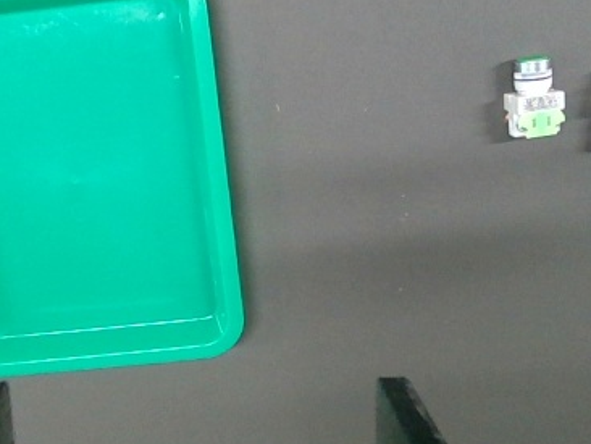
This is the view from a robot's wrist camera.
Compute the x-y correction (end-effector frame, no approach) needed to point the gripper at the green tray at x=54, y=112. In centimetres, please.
left by 14.2 and up by 9.1
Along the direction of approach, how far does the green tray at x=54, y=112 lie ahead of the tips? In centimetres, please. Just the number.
36.7
